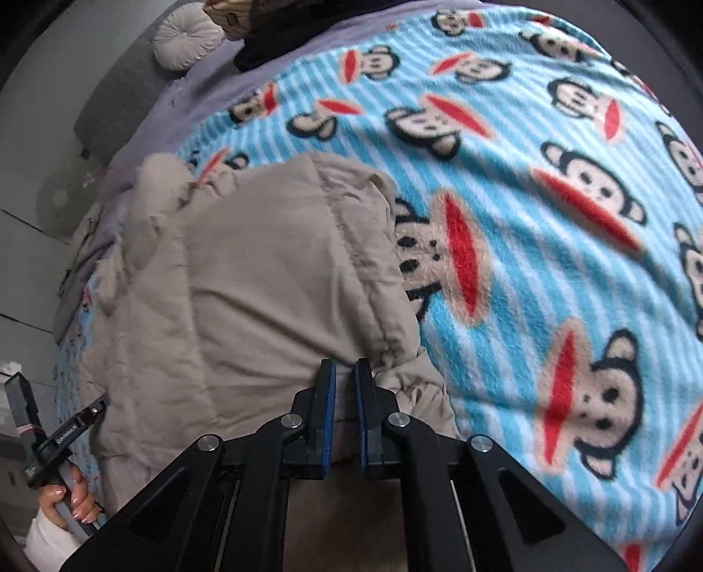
Q: Roughly how far is the bare blanket at pixel x=527, y=219 from the spot at x=177, y=444 in the actual scene?
A: 231 millimeters
Q: Roughly how far is the jacket at pixel x=263, y=286 from the spot at x=329, y=373 in the actual scene?
A: 51 millimeters
Q: Roughly how far is the spot at x=132, y=166 from the spot at x=290, y=180 in the actual scene?
A: 834 millimeters
Q: Roughly how far is the spot at x=330, y=72 from the spot at x=512, y=133 in the actual scene?
A: 228 millimeters
Q: What's the range from the camera to the jacket at pixel x=263, y=286?
A: 123 millimeters
